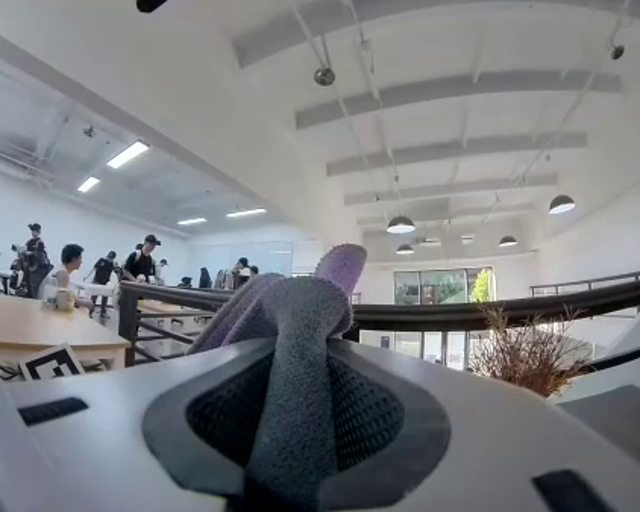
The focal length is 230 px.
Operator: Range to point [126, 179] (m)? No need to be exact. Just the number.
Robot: 5.0
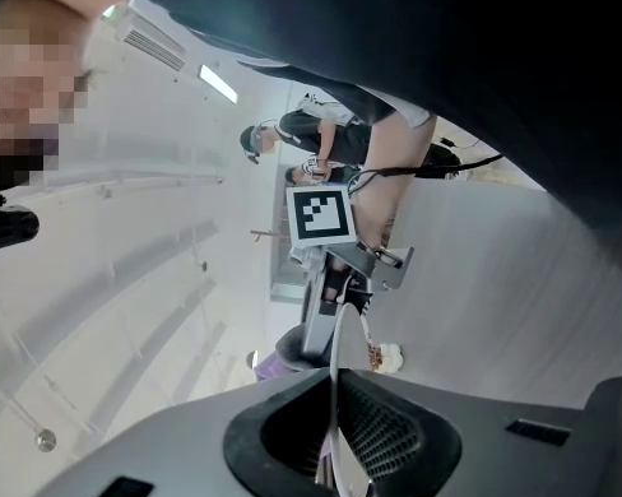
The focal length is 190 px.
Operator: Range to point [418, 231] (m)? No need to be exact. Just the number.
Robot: 0.7
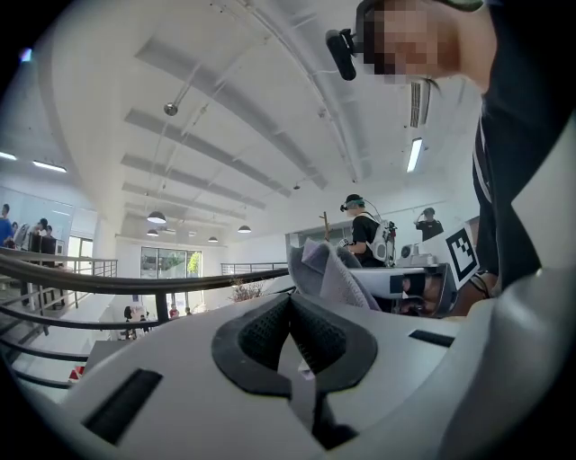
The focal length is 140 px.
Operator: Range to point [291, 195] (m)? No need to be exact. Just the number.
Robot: 5.7
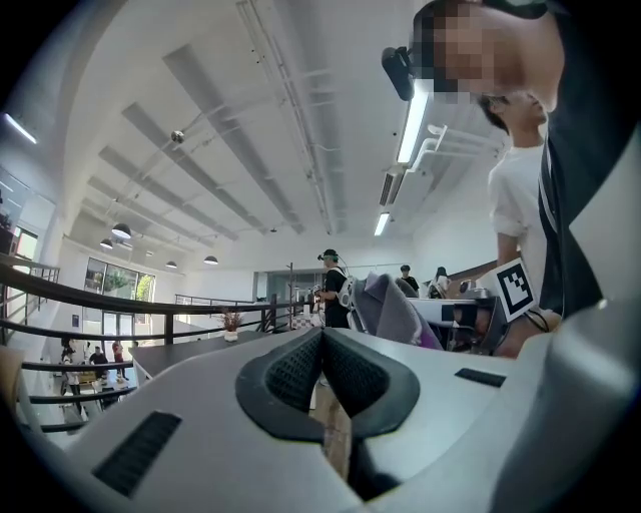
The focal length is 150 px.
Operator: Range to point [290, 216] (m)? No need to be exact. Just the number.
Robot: 4.9
